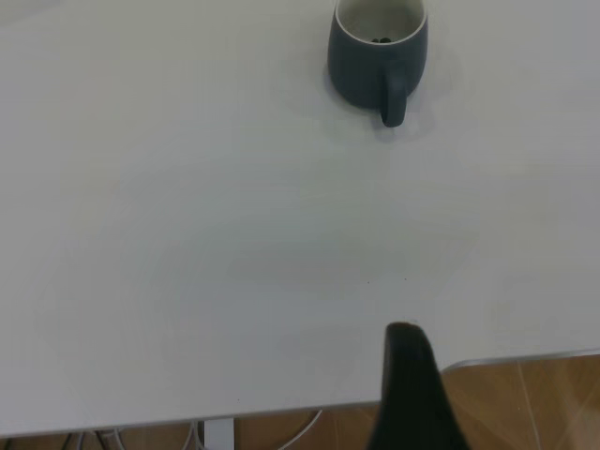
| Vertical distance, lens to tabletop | 430mm |
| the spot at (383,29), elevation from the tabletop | 23mm |
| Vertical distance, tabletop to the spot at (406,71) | 39mm |
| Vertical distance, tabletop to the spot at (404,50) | 66mm |
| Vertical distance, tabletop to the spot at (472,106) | 0mm |
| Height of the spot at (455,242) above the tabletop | 0mm |
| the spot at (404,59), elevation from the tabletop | 54mm |
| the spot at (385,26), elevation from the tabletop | 26mm |
